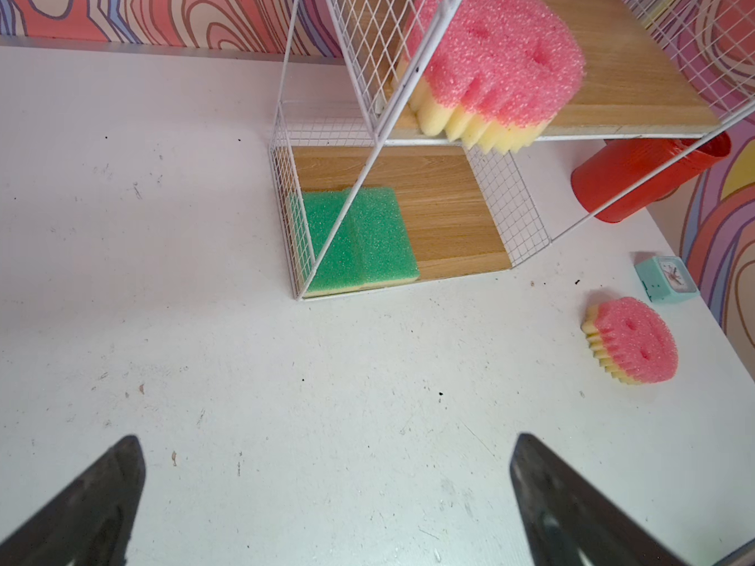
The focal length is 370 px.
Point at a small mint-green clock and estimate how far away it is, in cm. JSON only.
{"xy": [670, 286], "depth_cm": 52.7}
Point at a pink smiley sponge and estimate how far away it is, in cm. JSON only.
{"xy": [629, 337], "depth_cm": 45.8}
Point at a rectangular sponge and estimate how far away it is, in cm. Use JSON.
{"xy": [369, 258], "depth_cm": 41.9}
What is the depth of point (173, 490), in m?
0.312
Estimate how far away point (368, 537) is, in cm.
33.2
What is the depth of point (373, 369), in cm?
39.8
